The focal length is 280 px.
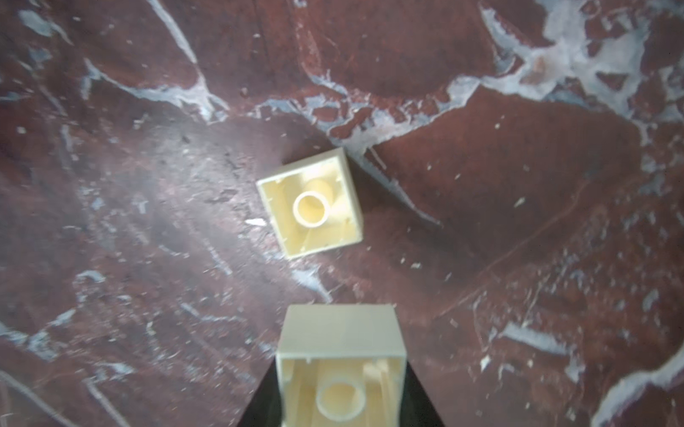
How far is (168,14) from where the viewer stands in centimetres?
10.8

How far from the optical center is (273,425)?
7.1cm

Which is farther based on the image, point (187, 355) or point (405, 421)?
point (187, 355)

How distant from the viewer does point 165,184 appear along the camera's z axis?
0.13m

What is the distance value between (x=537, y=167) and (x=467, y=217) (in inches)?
1.28

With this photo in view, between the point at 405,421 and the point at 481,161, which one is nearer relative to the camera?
the point at 405,421

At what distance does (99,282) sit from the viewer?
6.27 inches

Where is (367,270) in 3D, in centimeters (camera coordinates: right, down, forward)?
(1.2, 2.5, 14.0)

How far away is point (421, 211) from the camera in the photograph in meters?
0.13

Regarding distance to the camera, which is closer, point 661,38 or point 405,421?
point 405,421

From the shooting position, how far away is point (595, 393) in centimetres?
15.3

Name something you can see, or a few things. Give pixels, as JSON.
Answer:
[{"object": "cream brick", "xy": [342, 384]}]

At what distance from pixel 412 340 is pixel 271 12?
15.5 cm

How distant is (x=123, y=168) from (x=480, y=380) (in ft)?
0.68

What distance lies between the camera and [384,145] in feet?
0.39

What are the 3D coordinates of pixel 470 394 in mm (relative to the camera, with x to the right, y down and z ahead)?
(71, 93, 161)

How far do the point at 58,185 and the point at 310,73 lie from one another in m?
0.14

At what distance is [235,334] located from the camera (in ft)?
0.53
